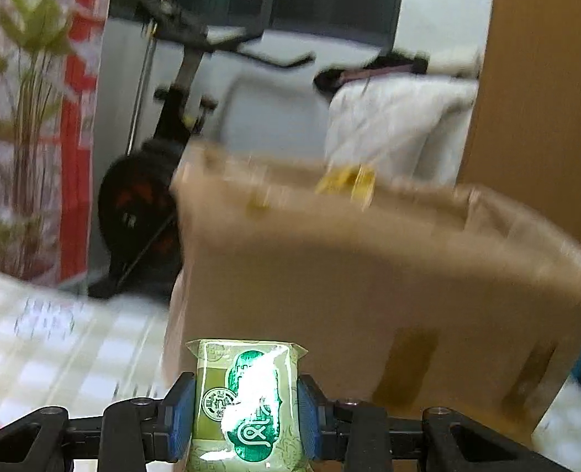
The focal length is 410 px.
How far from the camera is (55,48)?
831 mm

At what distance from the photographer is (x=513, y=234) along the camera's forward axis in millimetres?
361

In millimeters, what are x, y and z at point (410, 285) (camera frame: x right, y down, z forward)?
(63, 25, 212)

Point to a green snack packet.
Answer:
(247,418)

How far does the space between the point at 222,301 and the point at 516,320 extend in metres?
0.185

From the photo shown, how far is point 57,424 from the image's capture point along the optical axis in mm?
76

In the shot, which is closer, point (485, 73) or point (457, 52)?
point (485, 73)

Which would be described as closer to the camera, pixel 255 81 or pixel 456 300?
pixel 456 300

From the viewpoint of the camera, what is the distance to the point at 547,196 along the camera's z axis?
24.75 inches

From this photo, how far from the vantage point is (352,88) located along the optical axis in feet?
3.195

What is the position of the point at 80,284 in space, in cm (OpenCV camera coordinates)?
(-65.0, 13.9, 116.4)

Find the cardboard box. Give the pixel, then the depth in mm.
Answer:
(385, 298), 212 mm

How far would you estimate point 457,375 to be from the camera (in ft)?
0.802

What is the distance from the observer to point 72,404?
319 millimetres

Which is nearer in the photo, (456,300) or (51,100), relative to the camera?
(456,300)

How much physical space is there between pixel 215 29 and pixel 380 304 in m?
1.623

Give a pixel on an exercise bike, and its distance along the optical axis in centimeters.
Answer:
[153,176], 130.4 centimeters

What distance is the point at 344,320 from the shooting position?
0.699 feet

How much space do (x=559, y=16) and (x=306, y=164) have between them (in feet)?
1.920

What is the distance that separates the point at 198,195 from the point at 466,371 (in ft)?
0.651
